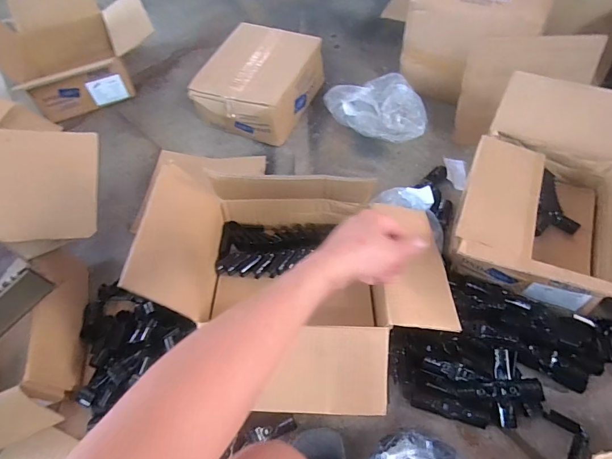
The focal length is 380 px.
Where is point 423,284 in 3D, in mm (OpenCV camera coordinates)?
(205, 96, 673)

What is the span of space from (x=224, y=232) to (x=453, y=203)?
0.543m

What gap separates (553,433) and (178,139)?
1138mm

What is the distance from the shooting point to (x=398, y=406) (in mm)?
703

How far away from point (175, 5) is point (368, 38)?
897 mm

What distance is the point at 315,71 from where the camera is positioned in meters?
1.154

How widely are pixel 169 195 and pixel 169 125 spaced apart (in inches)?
24.70

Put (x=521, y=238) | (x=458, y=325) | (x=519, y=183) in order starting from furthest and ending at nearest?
(x=519, y=183) > (x=521, y=238) > (x=458, y=325)

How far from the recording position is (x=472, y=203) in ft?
2.580

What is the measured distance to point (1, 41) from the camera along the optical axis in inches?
50.44

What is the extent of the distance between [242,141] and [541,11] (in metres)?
0.814

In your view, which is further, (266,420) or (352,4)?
(352,4)

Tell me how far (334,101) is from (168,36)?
2.702ft

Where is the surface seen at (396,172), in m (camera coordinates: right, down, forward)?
(0.245, -0.153, 1.041)

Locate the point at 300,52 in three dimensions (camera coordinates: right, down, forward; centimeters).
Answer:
(-1.6, -50.8, 110.4)

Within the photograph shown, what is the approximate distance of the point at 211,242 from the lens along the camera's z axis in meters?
0.754

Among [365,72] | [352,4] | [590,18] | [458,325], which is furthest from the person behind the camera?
[352,4]

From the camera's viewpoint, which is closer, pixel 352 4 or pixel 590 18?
pixel 590 18

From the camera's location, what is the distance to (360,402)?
0.609 m

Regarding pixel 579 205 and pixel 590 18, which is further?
pixel 590 18

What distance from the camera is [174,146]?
1.141m

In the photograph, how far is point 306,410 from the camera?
0.599 m

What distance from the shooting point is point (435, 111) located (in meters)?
1.149
